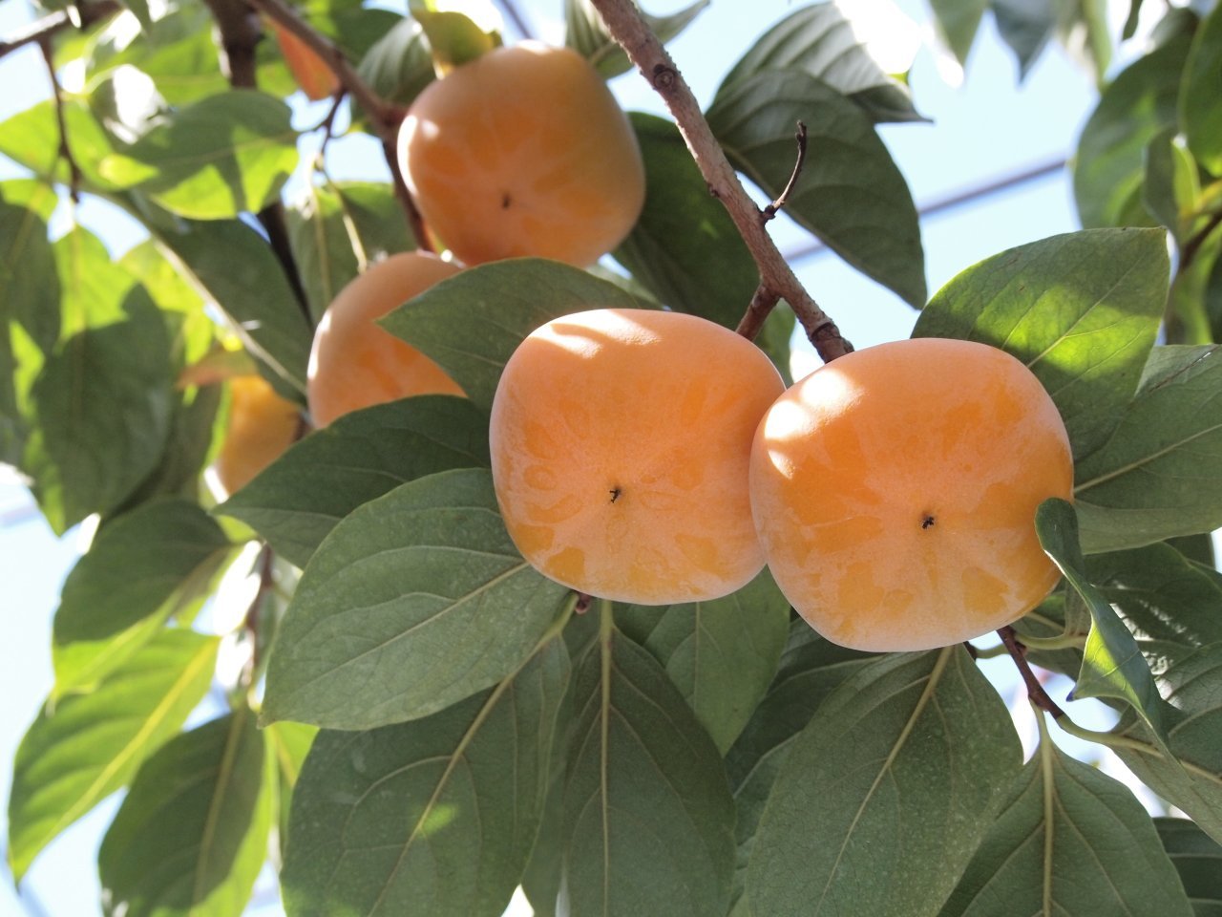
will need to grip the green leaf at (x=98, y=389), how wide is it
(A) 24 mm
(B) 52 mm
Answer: B
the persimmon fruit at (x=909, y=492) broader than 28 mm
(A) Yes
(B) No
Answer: A
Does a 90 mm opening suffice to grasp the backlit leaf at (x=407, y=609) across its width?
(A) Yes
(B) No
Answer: A
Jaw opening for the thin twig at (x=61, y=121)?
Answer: 4 mm
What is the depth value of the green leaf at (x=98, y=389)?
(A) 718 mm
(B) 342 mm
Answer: A
